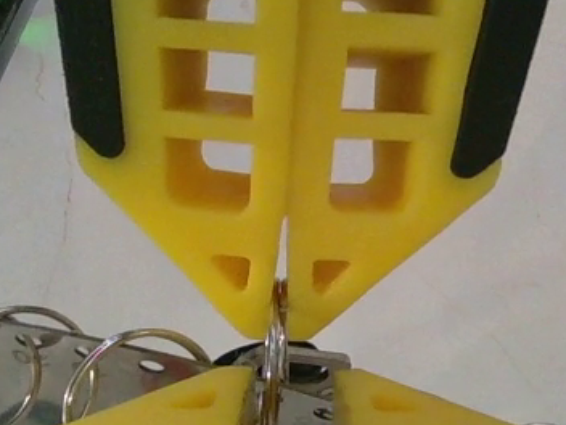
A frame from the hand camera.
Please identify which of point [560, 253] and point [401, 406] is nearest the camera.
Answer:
point [401, 406]
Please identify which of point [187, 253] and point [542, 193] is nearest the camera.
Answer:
point [187, 253]
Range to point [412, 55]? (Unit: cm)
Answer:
7.1 cm
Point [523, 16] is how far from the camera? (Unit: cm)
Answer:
6.6 cm
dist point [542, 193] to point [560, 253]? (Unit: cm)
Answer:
4.5 cm
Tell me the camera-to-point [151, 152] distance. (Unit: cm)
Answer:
7.5 cm
